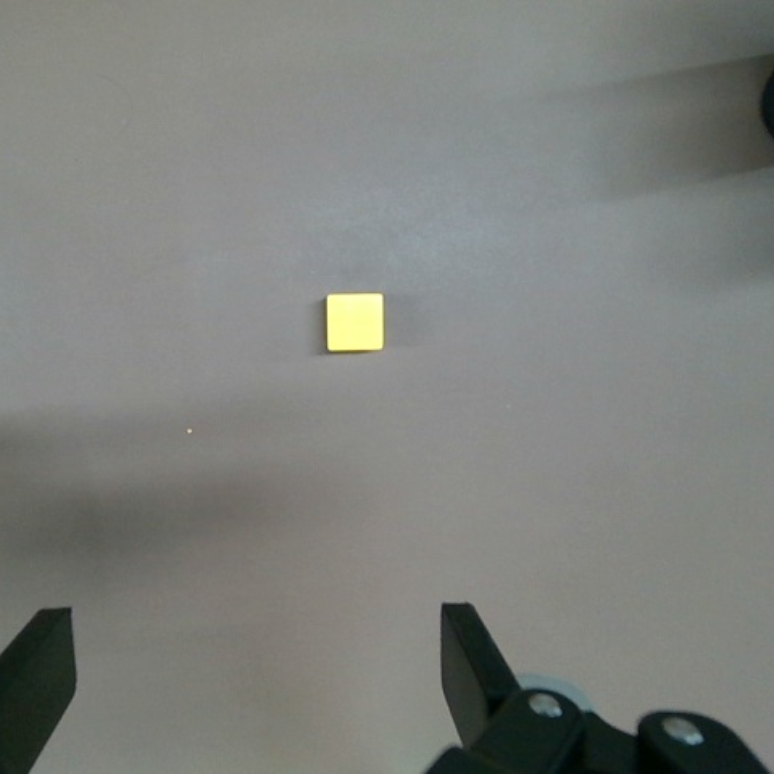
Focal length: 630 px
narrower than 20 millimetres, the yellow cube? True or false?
false
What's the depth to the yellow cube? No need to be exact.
Depth: 558 millimetres.
